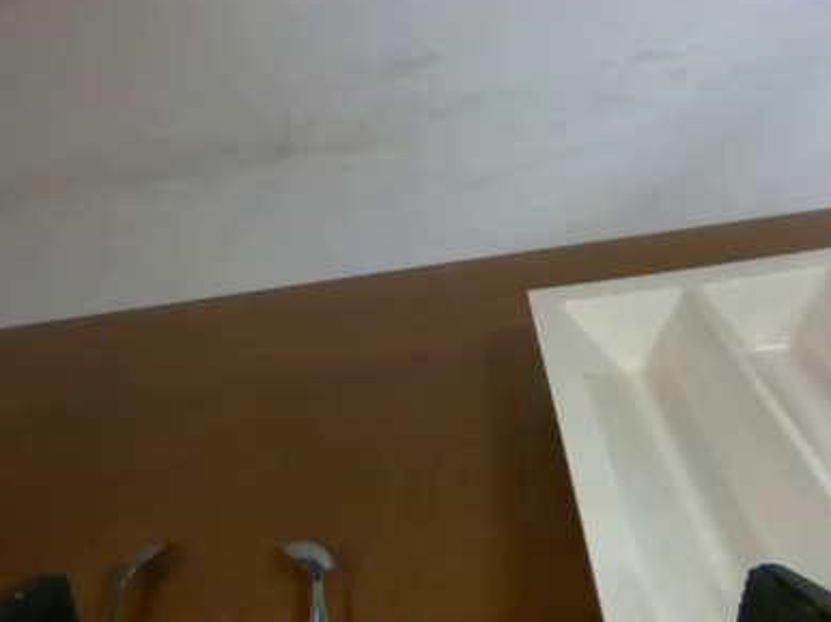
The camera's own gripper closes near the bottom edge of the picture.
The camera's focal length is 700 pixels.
fingertip distance (the thin metal utensil at <308, 552>) (m)	0.25
